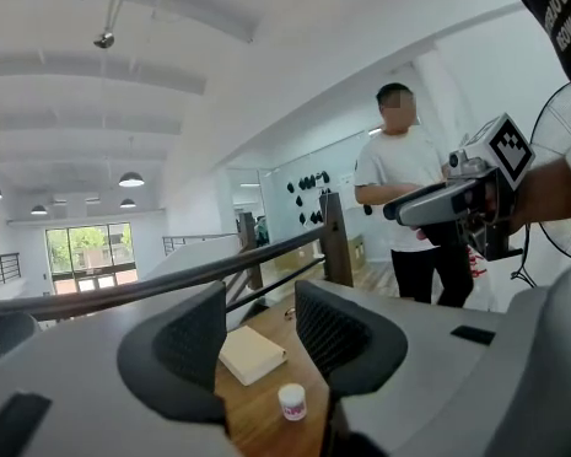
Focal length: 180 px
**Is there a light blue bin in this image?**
No.

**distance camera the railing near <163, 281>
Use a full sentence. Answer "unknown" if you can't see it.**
The camera is separated from the railing near <163, 281> by 0.63m.

